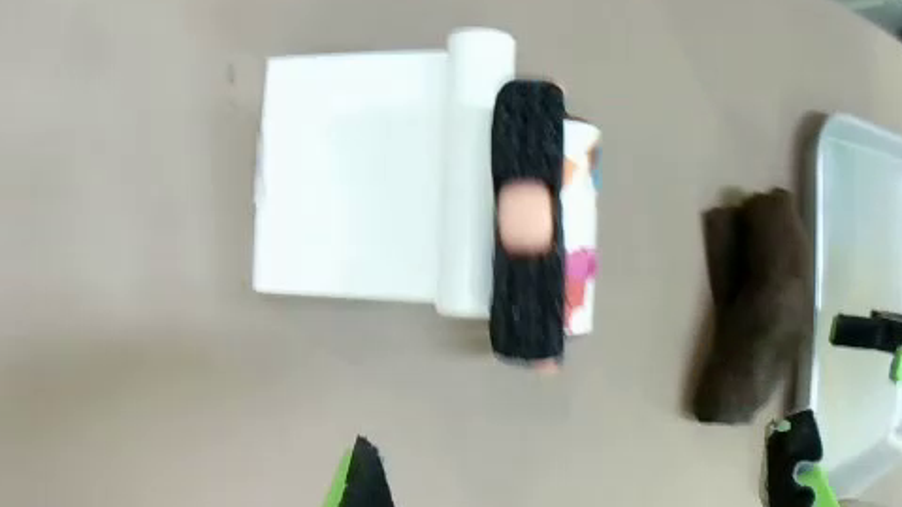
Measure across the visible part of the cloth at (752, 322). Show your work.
True size ≈ 16.7 cm
Edges: (742, 423), (766, 190)
Size in the image = √((766 - 742)² + (423 - 190)²) = 234 px
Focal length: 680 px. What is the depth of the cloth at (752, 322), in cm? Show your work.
Distance from the camera = focal length × true size / size in the image = 680 × 16.7 / 234 = 48.5 cm
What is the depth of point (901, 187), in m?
0.645
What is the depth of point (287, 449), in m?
0.297
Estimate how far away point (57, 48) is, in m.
0.233
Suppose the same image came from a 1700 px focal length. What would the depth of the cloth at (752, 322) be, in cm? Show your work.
Distance from the camera = focal length × true size / size in the image = 1700 × 16.7 / 234 = 121.3 cm
